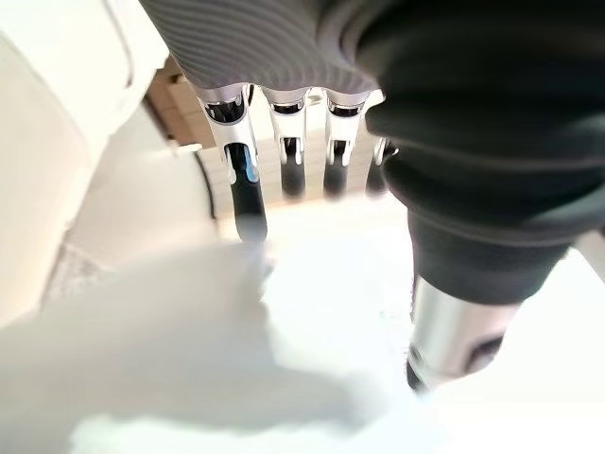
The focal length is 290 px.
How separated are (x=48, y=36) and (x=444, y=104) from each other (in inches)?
25.25

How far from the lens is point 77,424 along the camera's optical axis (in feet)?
0.448

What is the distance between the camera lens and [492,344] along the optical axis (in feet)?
0.280

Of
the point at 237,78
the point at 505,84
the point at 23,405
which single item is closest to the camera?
the point at 505,84

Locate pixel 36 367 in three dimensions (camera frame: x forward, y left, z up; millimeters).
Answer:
(152, 141, -65)

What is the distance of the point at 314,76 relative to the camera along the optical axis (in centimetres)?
8.0

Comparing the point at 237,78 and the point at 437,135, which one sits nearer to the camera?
the point at 437,135

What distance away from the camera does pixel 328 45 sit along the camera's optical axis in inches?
2.49

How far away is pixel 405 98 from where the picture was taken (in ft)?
0.175

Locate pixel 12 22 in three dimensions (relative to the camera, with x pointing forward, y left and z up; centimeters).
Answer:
(37.4, 38.6, 28.8)

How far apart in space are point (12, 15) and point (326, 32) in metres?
0.564

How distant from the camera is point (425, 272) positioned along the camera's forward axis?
7.7cm

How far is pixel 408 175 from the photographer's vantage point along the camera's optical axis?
0.212ft

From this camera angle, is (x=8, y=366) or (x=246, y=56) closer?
(x=246, y=56)

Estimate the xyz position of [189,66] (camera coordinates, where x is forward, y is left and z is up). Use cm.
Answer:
(9.4, 3.8, 5.6)

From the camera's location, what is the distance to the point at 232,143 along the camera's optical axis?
0.148 metres

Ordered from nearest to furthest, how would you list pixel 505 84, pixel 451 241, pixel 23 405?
pixel 505 84
pixel 451 241
pixel 23 405

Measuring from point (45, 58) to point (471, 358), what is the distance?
2.074ft

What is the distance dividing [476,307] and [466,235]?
2.5 centimetres

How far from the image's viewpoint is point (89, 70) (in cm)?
53.9

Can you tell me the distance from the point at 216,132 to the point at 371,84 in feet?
0.316

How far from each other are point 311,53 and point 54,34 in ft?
2.021

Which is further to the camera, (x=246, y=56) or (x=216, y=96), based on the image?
(x=216, y=96)
